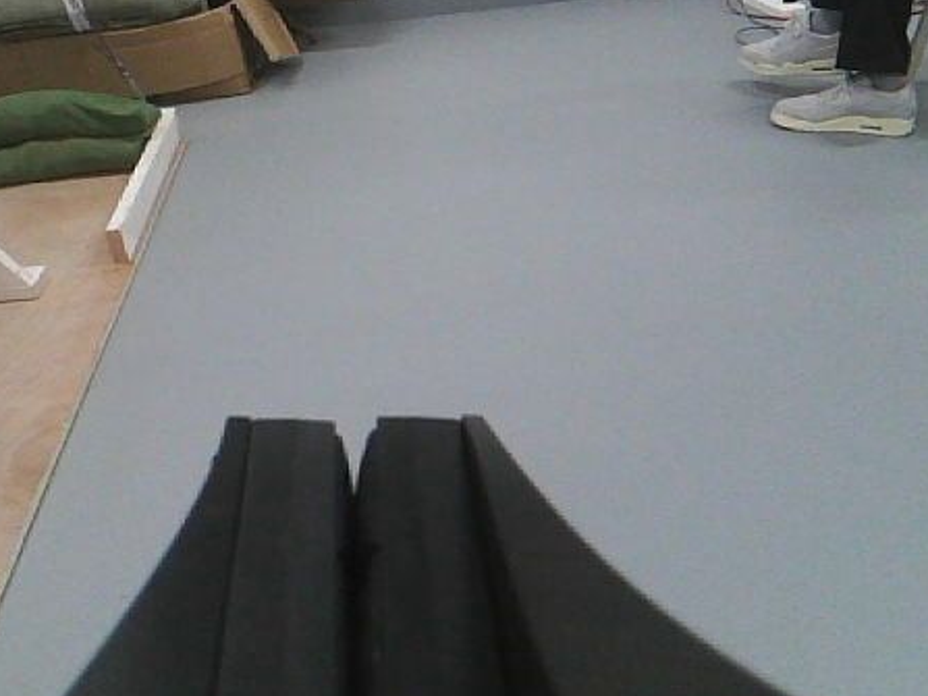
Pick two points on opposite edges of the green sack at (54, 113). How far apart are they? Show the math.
Real size ≈ 12.0 cm
Edges: (53, 89), (57, 139)
Apparent size = √((57 - 53)² + (139 - 89)²) = 50 px
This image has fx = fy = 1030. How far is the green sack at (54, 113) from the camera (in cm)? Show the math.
Depth = focal length · real size / apparent size = 1030 · 12.0 / 50 = 247.2 cm
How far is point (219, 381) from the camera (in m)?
1.709
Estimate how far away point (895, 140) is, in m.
2.205
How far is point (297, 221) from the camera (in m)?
2.193
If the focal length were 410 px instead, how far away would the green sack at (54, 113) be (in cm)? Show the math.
Depth = focal length · real size / apparent size = 410 · 12.0 / 50 = 98.4 cm
